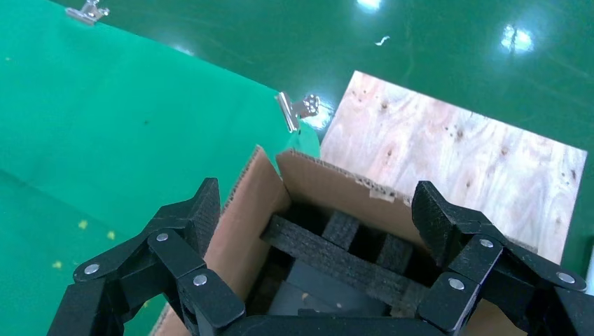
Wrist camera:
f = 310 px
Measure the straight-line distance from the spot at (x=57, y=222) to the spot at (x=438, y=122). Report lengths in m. Around 0.662 metres.
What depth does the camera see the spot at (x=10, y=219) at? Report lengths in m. Around 0.532 metres.
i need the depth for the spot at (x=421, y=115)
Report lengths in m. Around 0.498 metres.
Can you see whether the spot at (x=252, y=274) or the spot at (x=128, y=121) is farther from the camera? The spot at (x=128, y=121).
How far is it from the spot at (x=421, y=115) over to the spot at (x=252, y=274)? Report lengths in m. Around 0.372 metres.
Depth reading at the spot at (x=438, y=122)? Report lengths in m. Around 0.493 metres.
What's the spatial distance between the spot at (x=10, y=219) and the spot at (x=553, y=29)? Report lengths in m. Around 0.981 metres.
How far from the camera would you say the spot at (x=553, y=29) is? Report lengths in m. Around 0.500 metres.
